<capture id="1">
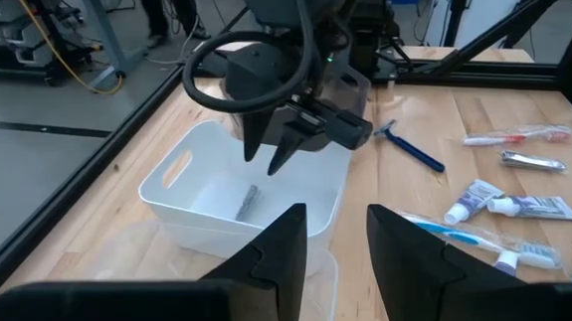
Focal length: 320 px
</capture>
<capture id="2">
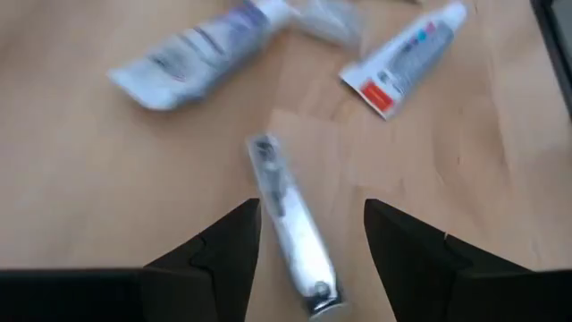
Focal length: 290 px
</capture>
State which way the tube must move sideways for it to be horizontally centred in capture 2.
right
